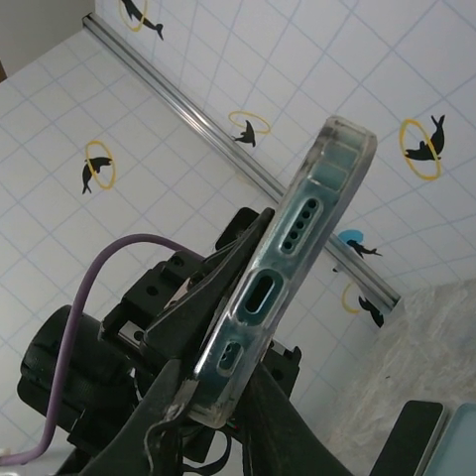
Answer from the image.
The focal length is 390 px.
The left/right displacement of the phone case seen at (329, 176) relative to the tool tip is 2.0 cm to the right.
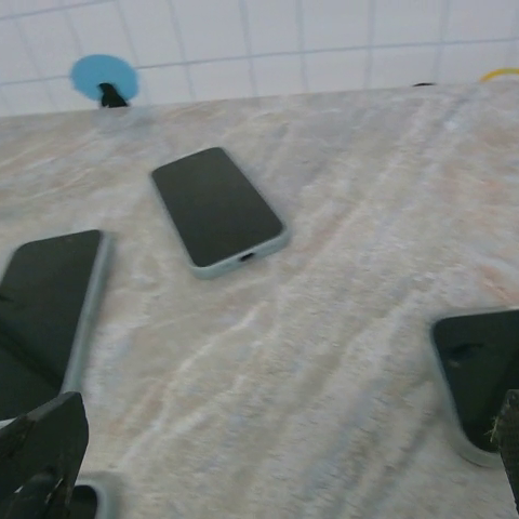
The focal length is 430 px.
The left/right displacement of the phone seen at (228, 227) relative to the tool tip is 4.4 cm to the left.
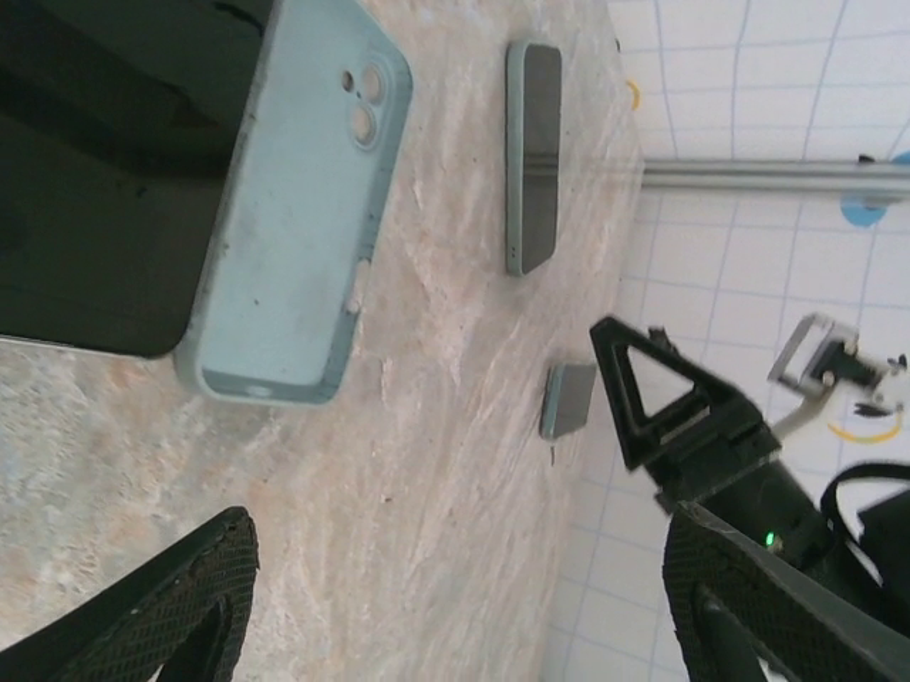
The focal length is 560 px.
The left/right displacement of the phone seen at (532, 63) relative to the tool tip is 4.6 cm to the right.
